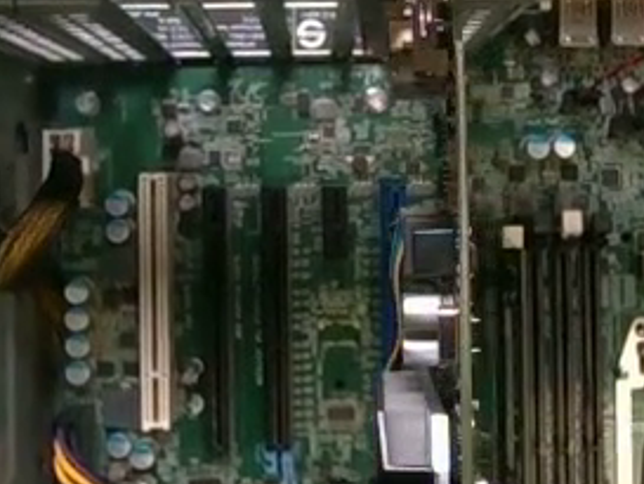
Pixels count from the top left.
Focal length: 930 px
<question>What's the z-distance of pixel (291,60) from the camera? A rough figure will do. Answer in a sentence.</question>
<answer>From the lens, pixel (291,60) is about 13in away.</answer>
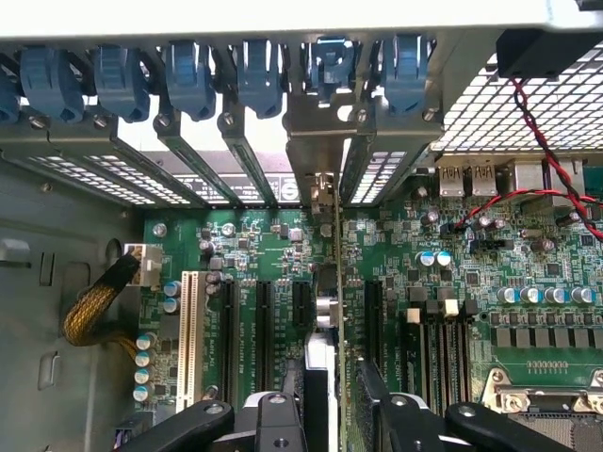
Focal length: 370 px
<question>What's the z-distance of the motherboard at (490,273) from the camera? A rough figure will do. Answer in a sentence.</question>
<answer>From the lens, the motherboard at (490,273) is about 8in away.</answer>
